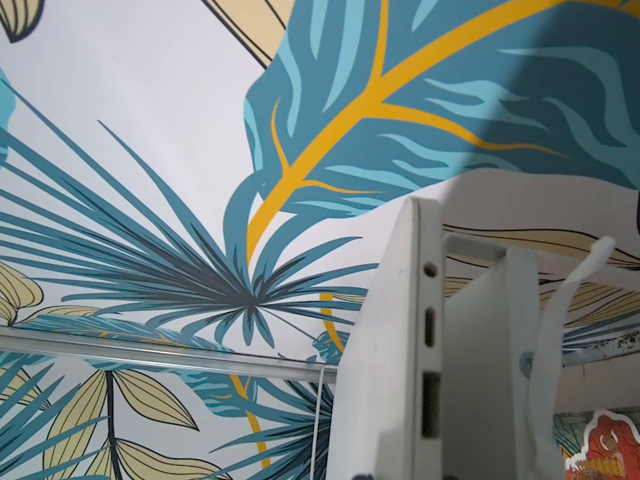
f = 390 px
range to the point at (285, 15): 19.4 centimeters
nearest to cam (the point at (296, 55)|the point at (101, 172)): The point at (296, 55)
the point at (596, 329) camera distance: 42.6 centimeters
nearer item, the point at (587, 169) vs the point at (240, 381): The point at (587, 169)
